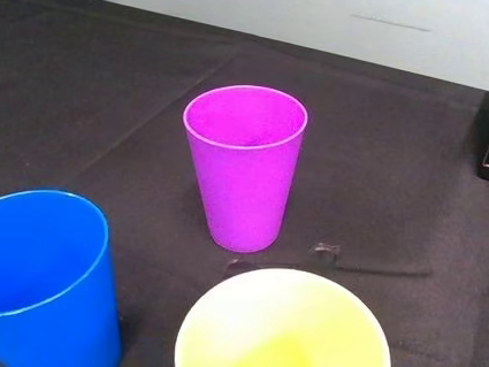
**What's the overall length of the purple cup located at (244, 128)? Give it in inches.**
3.6 inches

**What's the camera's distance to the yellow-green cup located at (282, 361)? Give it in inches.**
6.9 inches

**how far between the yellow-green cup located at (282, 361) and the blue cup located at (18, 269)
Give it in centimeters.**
12.3 centimeters

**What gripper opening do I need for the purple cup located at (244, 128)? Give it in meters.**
0.054 meters

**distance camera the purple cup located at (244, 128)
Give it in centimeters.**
27.1 centimeters

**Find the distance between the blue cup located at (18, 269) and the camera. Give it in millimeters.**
201 millimeters

